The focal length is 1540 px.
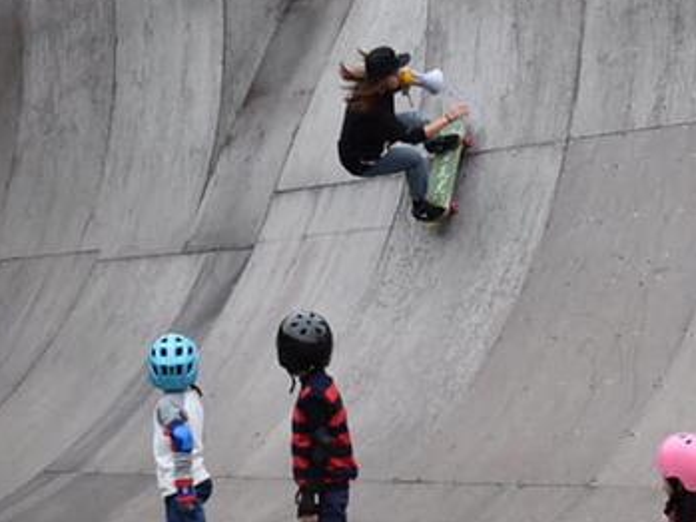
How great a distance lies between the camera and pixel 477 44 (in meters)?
11.5

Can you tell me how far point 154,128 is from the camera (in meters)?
15.3

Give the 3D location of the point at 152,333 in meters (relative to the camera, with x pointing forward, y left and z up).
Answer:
(13.56, 1.67, -0.62)

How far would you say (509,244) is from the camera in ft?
34.6

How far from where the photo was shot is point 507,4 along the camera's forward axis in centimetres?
1134

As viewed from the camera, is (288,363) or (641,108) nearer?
(288,363)

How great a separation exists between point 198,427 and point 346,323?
3223mm

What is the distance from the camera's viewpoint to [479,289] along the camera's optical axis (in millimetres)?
10593

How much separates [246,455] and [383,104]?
2698 mm

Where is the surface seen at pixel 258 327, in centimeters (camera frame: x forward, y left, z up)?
(1226, 69, -52)

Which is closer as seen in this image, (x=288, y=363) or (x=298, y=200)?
(x=288, y=363)

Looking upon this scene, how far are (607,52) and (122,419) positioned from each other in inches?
197

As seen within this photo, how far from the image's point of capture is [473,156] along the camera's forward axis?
1114 cm

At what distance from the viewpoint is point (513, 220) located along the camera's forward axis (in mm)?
10578

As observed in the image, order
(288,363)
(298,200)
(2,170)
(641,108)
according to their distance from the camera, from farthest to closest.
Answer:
(2,170) → (298,200) → (641,108) → (288,363)

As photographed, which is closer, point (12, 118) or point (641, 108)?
point (641, 108)

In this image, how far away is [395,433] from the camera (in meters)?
10.3

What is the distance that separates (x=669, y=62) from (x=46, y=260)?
7.77 metres

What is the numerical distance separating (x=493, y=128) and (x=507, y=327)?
1693 millimetres

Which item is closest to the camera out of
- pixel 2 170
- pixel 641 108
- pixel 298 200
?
pixel 641 108

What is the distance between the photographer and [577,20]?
10.7 metres

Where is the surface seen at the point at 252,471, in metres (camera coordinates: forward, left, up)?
(10.95, 0.66, -1.46)

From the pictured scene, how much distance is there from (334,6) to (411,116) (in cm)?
404
